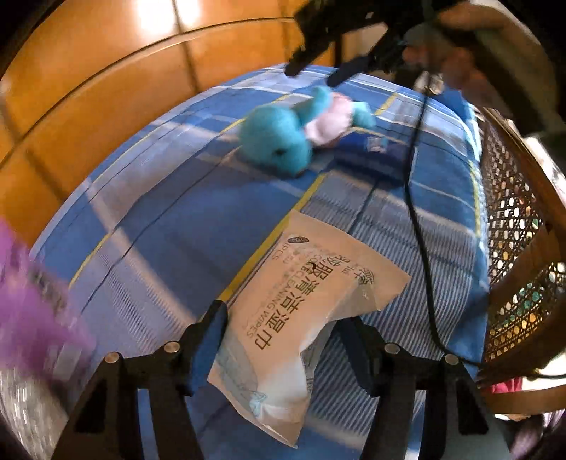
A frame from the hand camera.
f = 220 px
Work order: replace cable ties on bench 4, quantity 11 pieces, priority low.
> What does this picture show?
A gripper's two black fingers are around a pale packet with Chinese writing on a blue checked cover, with a soft toy, a dark blue pack and another black gripper further back.
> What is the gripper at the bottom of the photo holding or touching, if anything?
It has a pale packet with Chinese writing on it between its fingers.
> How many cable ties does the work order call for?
11 pieces
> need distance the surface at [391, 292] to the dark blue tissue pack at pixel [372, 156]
Around 13.7 cm, point to point.
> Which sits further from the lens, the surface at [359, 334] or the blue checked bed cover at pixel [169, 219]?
That would be the blue checked bed cover at pixel [169, 219].
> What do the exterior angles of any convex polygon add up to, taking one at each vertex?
They add up to 360 degrees.
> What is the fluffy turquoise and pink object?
A soft toy
